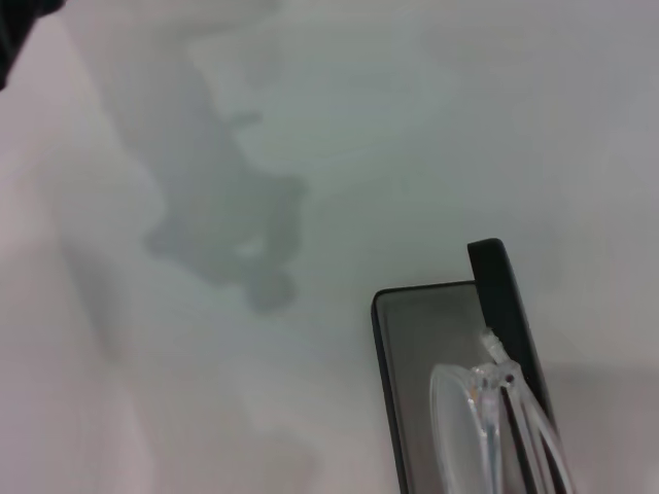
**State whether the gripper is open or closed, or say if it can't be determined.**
It can't be determined, because too little of the gripper is visible.

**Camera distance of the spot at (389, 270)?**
About 372 mm.

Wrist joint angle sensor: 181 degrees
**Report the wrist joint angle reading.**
The wrist joint angle is 181 degrees.

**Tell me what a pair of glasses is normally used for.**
Glasses are normally worn to help a person see clearly or to protect the eyes.

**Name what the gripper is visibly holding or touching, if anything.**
nothing visible

